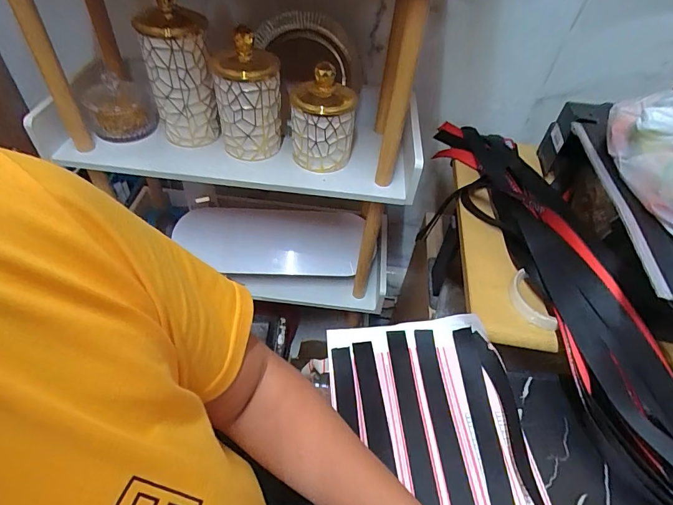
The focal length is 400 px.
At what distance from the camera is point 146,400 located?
20.2cm

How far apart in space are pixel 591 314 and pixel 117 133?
2.577ft

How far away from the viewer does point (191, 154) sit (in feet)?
2.404

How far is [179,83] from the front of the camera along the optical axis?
2.143 ft

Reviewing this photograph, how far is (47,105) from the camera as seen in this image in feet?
2.114

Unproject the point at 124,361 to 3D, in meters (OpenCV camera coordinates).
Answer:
(-0.102, 0.052, 0.193)

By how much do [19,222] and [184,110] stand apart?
57.6 centimetres

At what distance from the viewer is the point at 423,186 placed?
1.039 metres

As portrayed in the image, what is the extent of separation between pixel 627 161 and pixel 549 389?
297 millimetres

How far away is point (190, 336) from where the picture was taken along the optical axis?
0.840ft

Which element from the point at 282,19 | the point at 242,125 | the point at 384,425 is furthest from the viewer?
the point at 282,19

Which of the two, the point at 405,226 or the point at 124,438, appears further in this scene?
the point at 405,226

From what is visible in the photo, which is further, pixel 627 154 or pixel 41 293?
pixel 627 154

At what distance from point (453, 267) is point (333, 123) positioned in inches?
12.99

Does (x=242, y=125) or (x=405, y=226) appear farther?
(x=405, y=226)

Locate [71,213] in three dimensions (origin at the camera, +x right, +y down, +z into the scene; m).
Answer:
(-0.122, -0.018, 0.185)

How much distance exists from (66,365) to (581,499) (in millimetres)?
472

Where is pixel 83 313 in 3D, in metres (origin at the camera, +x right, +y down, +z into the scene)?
(-0.114, 0.027, 0.182)

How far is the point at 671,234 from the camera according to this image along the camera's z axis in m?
0.439

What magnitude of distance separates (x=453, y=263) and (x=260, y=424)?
48.6cm

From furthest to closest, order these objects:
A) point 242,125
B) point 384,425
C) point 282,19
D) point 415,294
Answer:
point 415,294 > point 282,19 > point 242,125 > point 384,425

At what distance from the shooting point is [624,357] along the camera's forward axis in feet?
1.481

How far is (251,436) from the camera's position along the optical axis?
34.7cm
